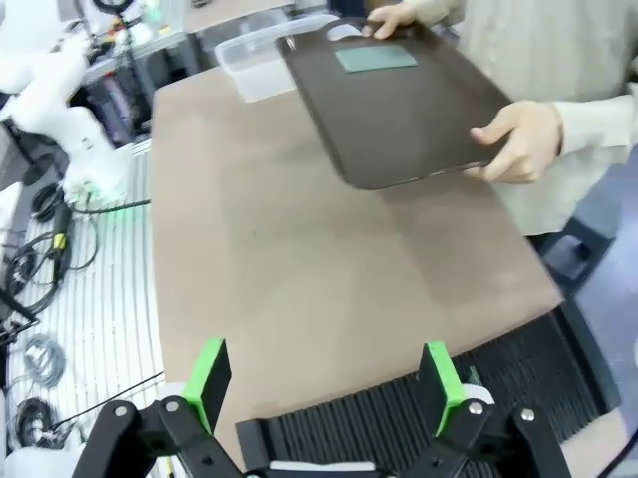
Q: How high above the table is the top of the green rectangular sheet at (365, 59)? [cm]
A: Its top is 18.2 cm up.
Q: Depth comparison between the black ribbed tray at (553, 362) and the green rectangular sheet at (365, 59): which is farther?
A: Farther: the green rectangular sheet
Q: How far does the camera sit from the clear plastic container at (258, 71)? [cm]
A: I'd estimate 69.3 cm.
